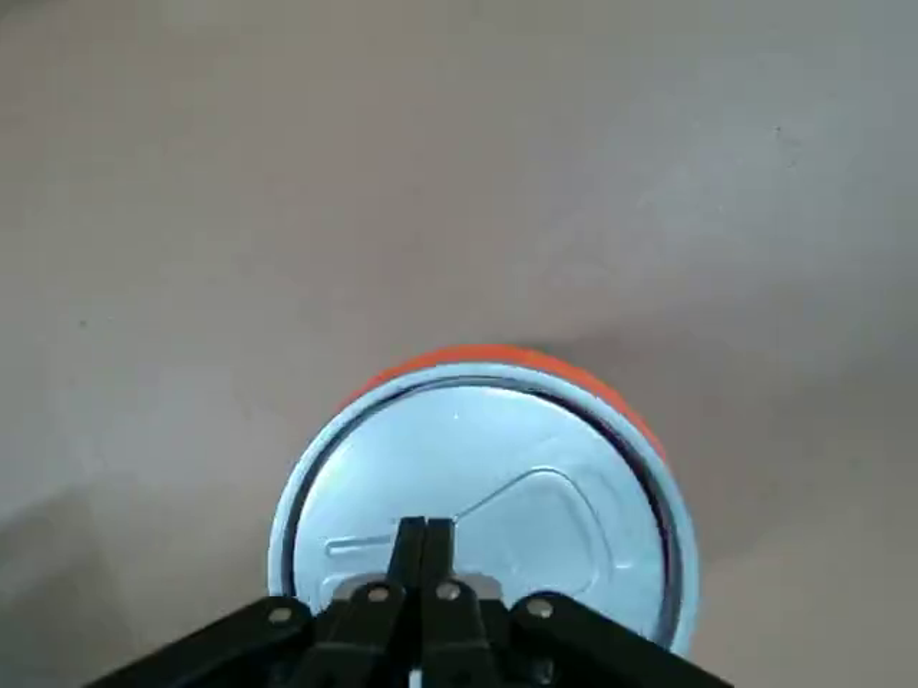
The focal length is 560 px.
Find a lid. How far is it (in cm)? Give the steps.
Pixel: (495, 447)
Edges: (293, 474), (686, 518)
Apparent span = sqrt((686 - 293)^2 + (518 - 474)^2) = 395 px
Physical span: about 14.7 cm
Depth = focal length * physical span / apparent span = 560 * 14.7 / 395 = 20.8 cm
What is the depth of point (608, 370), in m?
0.407
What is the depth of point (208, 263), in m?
0.438
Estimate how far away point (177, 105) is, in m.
0.444
